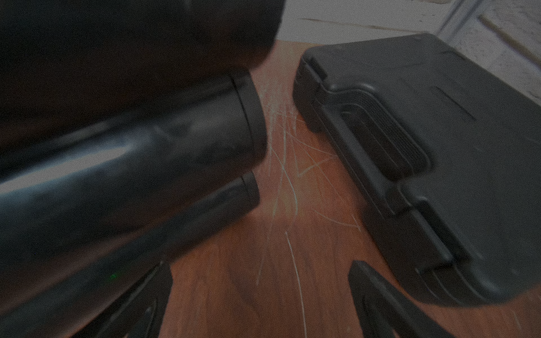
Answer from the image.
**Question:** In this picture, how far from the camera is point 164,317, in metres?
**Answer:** 0.123m

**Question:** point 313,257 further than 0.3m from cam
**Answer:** no

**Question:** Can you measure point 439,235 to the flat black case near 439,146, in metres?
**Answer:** 0.068m

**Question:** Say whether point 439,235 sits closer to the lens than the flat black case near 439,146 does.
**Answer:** yes

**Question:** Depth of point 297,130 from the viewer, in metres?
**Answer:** 0.224m

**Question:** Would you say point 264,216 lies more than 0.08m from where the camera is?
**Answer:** yes

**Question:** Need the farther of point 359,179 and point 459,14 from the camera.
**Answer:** point 459,14

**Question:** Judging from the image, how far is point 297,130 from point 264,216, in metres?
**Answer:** 0.106m

